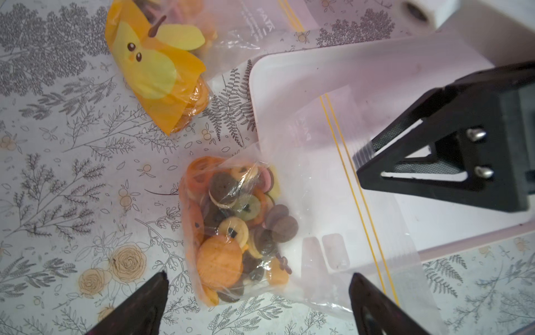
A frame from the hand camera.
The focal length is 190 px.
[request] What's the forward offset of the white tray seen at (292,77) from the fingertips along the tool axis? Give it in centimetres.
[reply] About 20.5 centimeters
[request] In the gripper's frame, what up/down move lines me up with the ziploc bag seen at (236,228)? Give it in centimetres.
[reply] Down 2.9 centimeters
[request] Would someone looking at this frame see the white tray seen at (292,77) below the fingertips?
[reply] No
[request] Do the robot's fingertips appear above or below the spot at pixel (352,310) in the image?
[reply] Above
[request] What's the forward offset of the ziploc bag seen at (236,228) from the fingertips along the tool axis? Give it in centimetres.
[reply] About 6.8 centimeters
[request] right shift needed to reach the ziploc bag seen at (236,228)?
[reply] No
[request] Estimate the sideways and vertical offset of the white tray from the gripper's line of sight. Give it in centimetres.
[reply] Right 4.1 centimeters and up 8.3 centimeters
